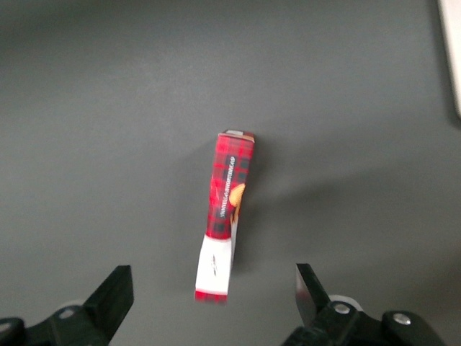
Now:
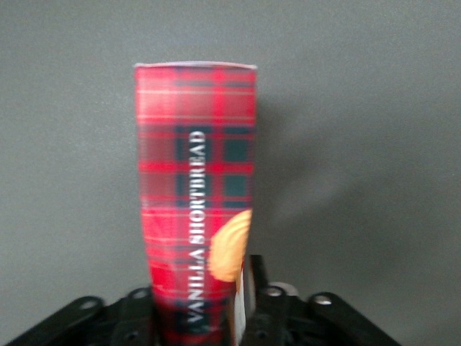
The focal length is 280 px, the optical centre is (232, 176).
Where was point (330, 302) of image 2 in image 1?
on the gripper
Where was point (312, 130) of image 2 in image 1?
[281, 154]
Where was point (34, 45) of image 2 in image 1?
[157, 93]
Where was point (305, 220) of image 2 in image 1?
[271, 196]
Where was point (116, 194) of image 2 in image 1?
[182, 170]
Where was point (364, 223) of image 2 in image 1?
[298, 202]
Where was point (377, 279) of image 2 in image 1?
[301, 230]
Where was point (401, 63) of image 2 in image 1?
[326, 131]
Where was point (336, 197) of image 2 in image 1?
[287, 188]
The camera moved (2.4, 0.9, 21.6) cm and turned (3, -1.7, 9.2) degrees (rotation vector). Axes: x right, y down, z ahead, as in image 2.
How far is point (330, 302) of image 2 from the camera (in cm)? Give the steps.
In image 1: it moves with the camera, so can't triangulate
Depth ≈ 10.4 cm
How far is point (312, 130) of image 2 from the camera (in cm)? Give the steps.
In image 1: (281, 154)
Lens distortion: small
Corrected for the turn = (281, 154) rotated by (-3, 1.7, -9.2) degrees = (286, 160)
Shift in y = 160 - 130 = 30 px
Pixels from centre = 160 - 176 = -16 px
Depth = (focal length · move down - pixels from centre · move ahead) / shift = (280 · 0.9 - (-16) · 21.6) / 30 = (252 - (-345.6)) / 30 = 597.6 / 30 = 19.9 cm
